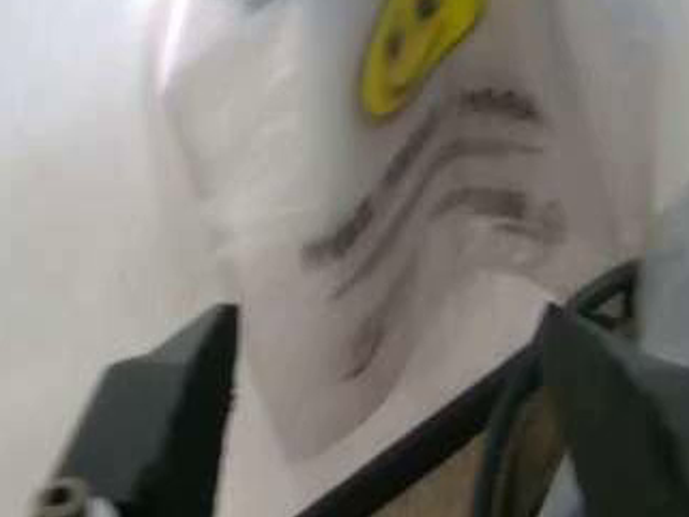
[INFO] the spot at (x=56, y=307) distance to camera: 42.8 cm
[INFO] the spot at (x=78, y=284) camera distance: 42.9 cm
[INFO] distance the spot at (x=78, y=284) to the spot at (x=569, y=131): 32.1 cm
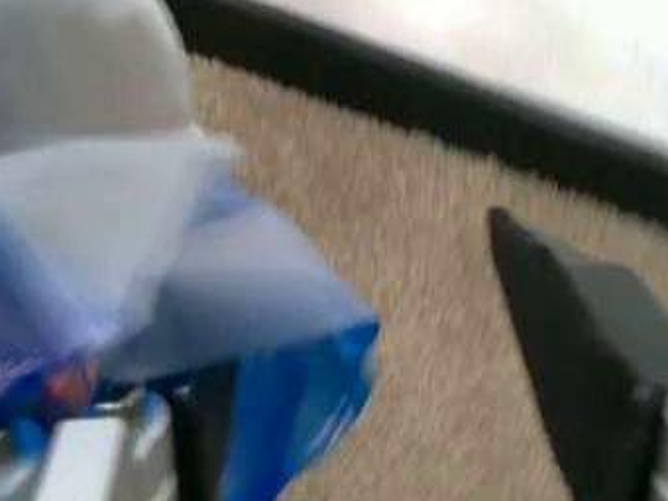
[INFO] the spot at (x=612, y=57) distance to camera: 41.0 cm
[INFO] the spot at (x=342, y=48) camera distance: 45.7 cm
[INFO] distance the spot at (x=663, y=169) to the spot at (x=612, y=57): 7.5 cm
